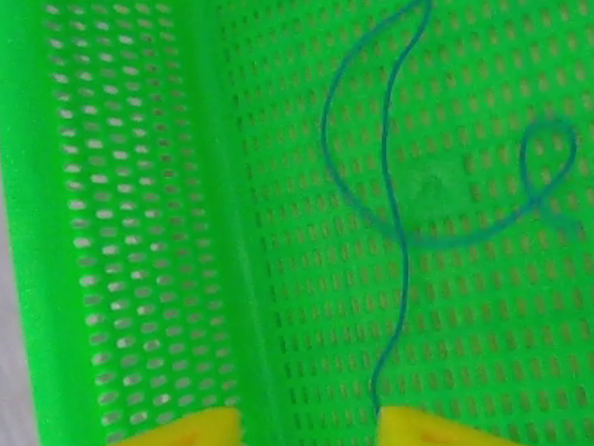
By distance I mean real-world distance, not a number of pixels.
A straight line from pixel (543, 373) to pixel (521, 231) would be 54 mm long.
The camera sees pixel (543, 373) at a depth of 215 mm.
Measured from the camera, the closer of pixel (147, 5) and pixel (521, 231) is pixel (521, 231).
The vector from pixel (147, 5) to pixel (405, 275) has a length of 170 mm.
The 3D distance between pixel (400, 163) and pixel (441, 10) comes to 63 mm.
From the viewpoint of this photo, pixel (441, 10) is 232 mm away.
